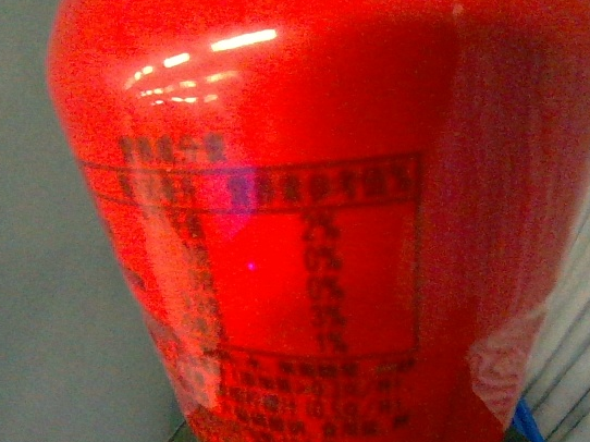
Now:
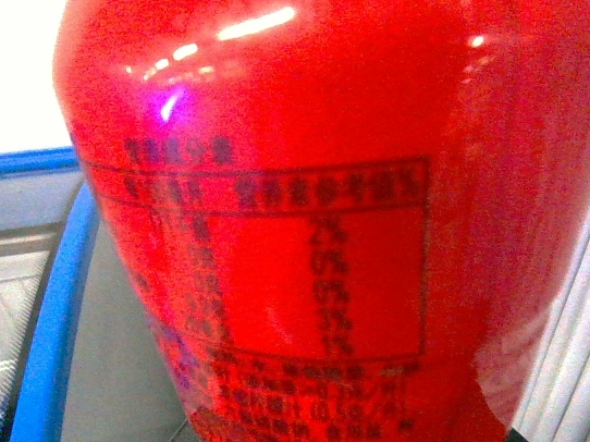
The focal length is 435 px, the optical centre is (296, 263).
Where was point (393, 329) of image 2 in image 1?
moved
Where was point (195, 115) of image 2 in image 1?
moved
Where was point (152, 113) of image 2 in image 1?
moved
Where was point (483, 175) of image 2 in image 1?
moved
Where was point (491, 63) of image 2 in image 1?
moved
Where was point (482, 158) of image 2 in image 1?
moved
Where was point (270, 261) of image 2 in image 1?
moved
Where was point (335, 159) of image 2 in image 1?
moved
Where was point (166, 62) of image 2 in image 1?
moved
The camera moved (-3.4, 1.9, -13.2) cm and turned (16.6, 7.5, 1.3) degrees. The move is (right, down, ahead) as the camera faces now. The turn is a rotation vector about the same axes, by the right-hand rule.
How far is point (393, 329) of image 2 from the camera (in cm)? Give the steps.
Match in image 1: it moved, so can't triangulate
Depth by eye ~ 5.1 cm
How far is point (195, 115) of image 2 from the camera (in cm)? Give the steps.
Match in image 1: it moved, so can't triangulate
Depth by eye ~ 4.7 cm
